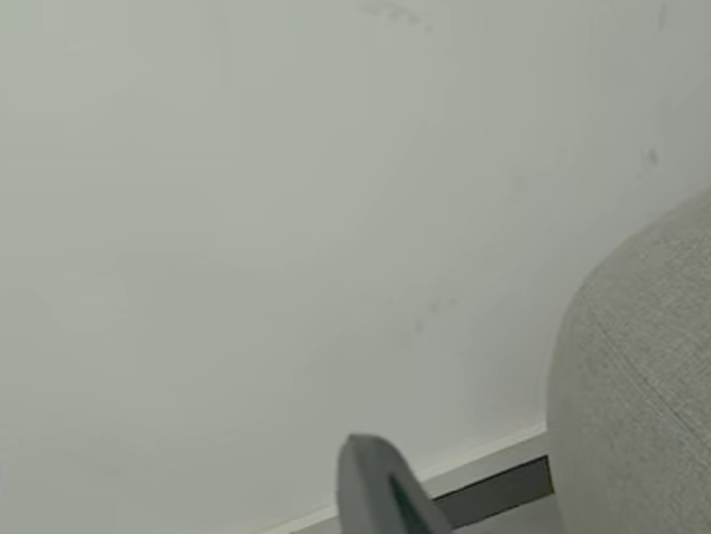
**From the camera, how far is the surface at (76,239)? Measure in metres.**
It's about 0.642 metres away.

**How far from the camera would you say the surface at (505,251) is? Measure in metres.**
It's roughly 0.704 metres from the lens.

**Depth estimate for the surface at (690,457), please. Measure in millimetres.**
Roughly 339 millimetres from the viewpoint.

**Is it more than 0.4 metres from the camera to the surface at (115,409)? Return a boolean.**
true

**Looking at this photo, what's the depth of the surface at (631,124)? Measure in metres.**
About 0.680 metres.

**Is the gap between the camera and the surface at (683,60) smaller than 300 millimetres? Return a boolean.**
false

